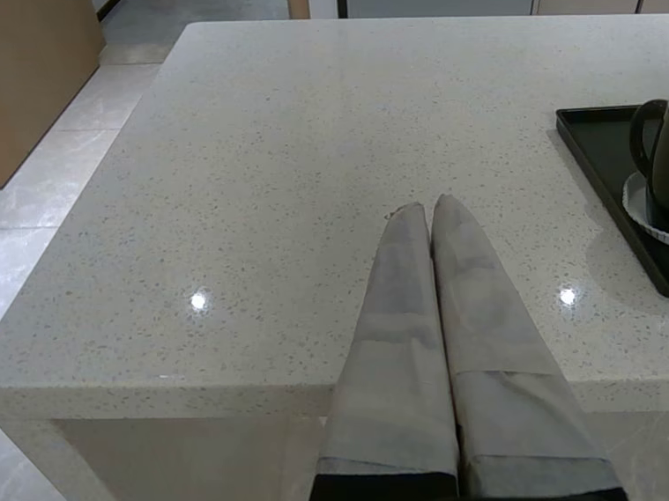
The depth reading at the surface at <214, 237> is 45 cm.
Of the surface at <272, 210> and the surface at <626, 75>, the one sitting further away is the surface at <626, 75>.
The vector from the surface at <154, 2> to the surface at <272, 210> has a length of 292 cm.
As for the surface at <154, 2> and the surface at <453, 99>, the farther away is the surface at <154, 2>.
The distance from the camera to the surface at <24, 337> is 38 cm.
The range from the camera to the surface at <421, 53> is 69 cm.
